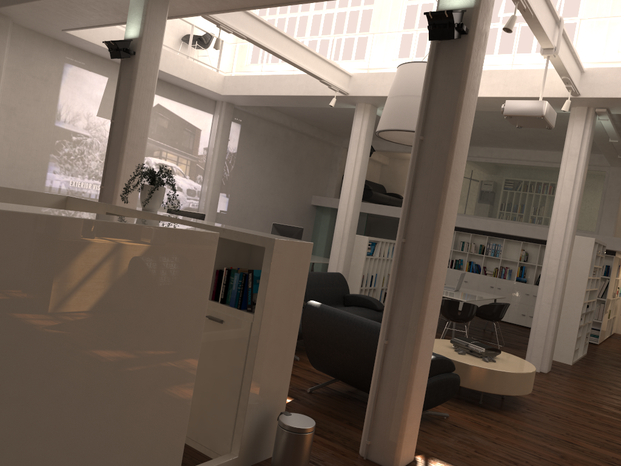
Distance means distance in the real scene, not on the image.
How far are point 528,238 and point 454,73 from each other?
41.6 ft

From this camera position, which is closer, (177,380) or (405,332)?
(177,380)

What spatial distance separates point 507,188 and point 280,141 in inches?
296

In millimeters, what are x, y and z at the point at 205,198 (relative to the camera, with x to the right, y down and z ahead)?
(-3027, -1003, 15472)

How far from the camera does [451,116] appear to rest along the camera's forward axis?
15.7 feet

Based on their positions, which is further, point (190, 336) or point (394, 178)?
point (394, 178)

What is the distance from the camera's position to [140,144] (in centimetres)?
773

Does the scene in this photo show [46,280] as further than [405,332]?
No

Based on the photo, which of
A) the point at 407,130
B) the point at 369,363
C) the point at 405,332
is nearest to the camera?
the point at 405,332

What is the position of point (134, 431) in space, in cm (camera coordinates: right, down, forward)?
(-113, 127, 344)

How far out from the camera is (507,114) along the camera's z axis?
7524 millimetres

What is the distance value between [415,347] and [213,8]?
6025mm

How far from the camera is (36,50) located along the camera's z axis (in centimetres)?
1131

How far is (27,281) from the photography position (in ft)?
8.97

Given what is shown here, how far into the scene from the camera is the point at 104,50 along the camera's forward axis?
1180cm

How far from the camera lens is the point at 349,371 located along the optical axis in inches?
241

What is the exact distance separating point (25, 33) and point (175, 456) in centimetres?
1048

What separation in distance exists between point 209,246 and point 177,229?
324 mm

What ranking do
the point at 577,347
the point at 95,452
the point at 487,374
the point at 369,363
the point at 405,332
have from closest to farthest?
1. the point at 95,452
2. the point at 405,332
3. the point at 369,363
4. the point at 487,374
5. the point at 577,347

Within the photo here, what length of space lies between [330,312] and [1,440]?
3.92 metres

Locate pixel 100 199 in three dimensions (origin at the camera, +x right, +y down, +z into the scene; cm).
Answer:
(-300, -48, 770)

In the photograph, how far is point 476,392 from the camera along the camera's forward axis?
7911 mm

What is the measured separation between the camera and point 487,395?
25.7 feet
